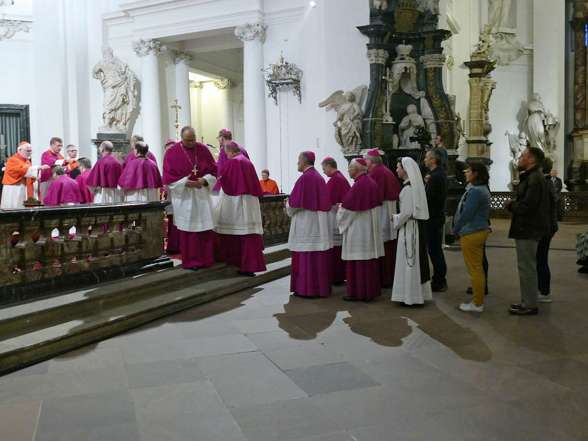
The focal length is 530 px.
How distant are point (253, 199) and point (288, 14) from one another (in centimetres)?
915

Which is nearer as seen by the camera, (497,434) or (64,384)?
(497,434)

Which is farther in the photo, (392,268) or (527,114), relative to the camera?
(527,114)

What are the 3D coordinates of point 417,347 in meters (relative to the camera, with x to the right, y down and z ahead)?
(1.08, 1.11, 4.60)

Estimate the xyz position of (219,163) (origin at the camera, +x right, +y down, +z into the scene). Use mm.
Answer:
(-1104, -853, 7848)

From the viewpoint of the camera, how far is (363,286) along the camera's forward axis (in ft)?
20.6

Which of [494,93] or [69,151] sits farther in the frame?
[494,93]

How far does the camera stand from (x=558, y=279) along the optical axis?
24.5 feet

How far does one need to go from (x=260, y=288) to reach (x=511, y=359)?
363 centimetres

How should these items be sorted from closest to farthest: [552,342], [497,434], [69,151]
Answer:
[497,434]
[552,342]
[69,151]

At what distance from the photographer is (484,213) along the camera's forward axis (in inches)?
220

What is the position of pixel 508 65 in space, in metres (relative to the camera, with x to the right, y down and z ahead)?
(8.35, -6.01, 20.48)

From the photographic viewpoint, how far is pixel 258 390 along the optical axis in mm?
3672

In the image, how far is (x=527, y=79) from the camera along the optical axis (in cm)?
2062

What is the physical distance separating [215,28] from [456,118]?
732cm

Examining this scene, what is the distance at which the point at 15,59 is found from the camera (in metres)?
16.7

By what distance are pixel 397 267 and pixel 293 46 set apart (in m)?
10.2

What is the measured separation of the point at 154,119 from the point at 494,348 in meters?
14.0

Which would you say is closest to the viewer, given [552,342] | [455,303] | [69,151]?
[552,342]

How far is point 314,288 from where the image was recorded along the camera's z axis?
6.50 metres

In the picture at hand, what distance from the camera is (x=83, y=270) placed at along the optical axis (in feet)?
18.4

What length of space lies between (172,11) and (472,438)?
15.6 metres

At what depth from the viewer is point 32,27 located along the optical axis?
1673cm
